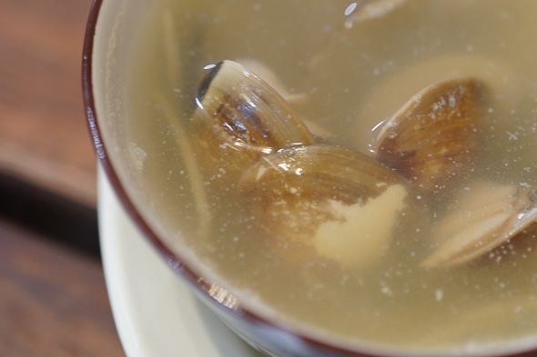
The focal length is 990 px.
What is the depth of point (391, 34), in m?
0.19
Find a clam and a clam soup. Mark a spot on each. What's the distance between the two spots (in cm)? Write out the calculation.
Clam: pixel (327, 204), depth ≈ 16.4 cm
Clam soup: pixel (412, 114), depth ≈ 17.1 cm
Offset across the image ≈ 2.1 cm
Depth offset = 17.1 - 16.4 = 0.7 cm
Straight-line distance = √(offset across the image² + depth offset²) = √(2.1² + 0.7²) = 2.2 cm
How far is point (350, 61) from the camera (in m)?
0.19
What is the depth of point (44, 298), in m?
0.19
